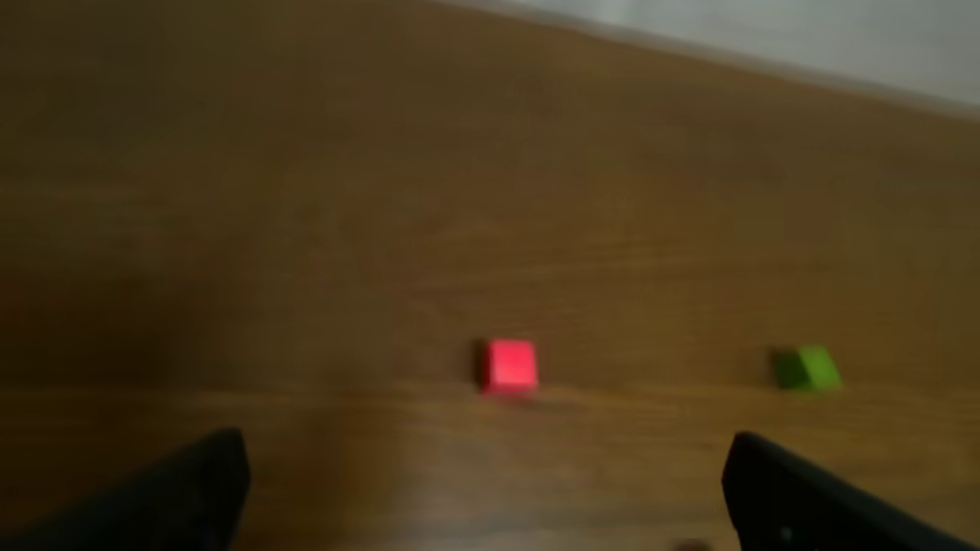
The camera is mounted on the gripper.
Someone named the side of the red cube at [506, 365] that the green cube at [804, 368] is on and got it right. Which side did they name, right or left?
Right
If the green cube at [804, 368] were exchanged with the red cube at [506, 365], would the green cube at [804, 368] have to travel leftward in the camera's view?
Yes
